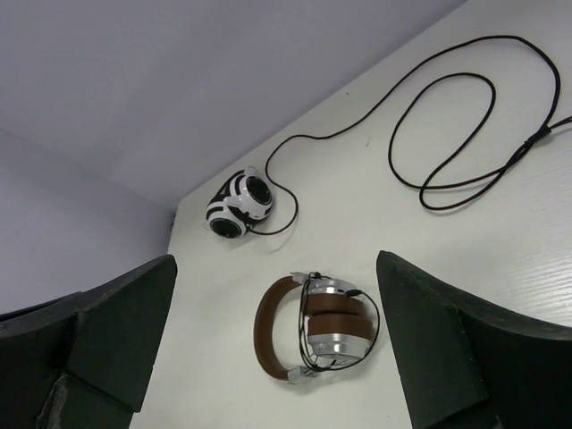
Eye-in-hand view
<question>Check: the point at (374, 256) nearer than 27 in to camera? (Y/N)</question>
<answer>Y</answer>
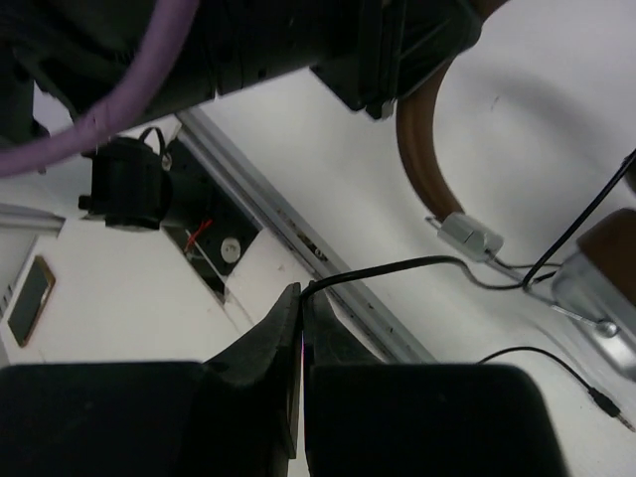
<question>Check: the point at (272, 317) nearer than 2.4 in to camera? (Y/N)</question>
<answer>N</answer>
